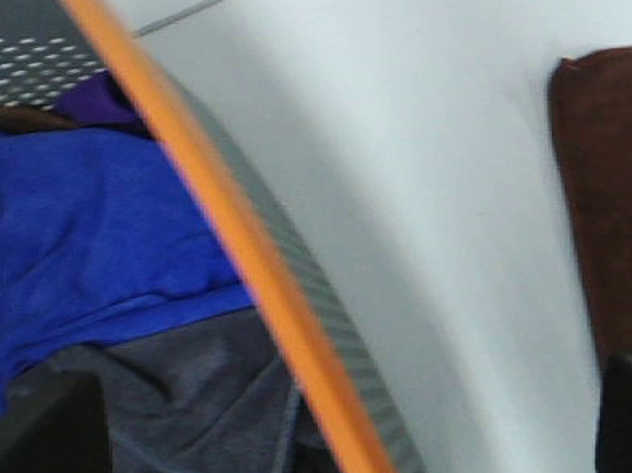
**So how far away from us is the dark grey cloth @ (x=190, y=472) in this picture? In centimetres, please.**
Around 40.4 cm.

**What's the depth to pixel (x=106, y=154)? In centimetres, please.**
It's 43.8 cm away.

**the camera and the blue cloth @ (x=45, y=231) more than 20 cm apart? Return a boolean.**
true

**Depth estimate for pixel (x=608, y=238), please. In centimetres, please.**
It's roughly 42.2 cm from the lens.

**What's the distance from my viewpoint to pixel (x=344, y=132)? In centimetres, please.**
Somewhere near 47.0 cm.

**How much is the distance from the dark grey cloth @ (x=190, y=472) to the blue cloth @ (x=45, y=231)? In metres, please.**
Approximately 0.154 m.

